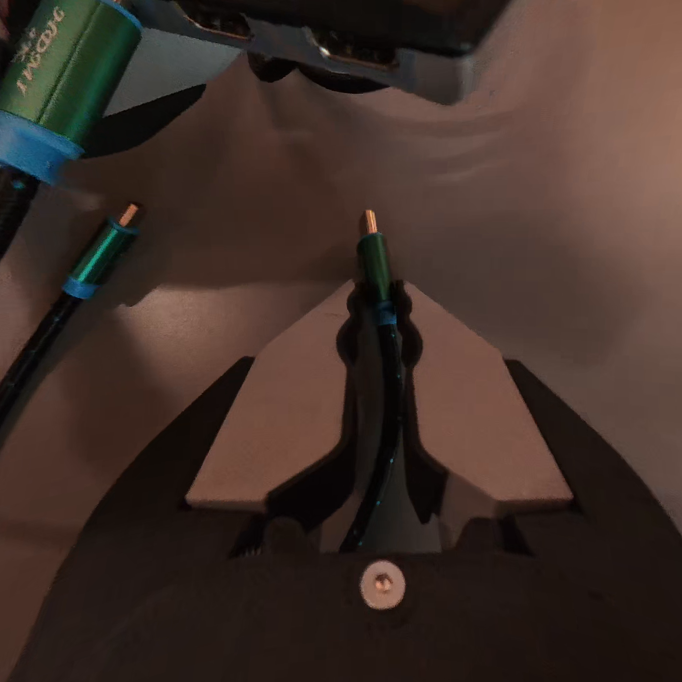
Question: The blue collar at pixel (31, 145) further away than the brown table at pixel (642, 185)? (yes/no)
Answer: No.

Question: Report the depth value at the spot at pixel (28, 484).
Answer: 16.1cm.

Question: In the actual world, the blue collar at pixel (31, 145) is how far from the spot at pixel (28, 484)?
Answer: 14.0cm.

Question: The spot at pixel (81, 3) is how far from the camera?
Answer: 6.8cm.

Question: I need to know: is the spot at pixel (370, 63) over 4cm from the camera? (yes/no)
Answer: Yes.

